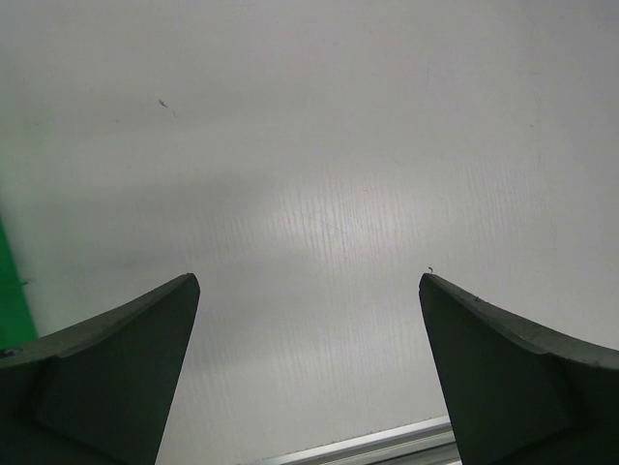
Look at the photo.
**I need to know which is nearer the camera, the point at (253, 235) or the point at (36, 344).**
the point at (36, 344)

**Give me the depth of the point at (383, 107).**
29.1 cm

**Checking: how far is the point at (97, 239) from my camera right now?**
26.1 cm

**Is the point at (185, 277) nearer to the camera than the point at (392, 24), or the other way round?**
the point at (185, 277)

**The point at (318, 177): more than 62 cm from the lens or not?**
no

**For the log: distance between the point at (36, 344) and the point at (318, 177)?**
22.4 cm

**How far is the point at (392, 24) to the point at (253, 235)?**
19.4 cm

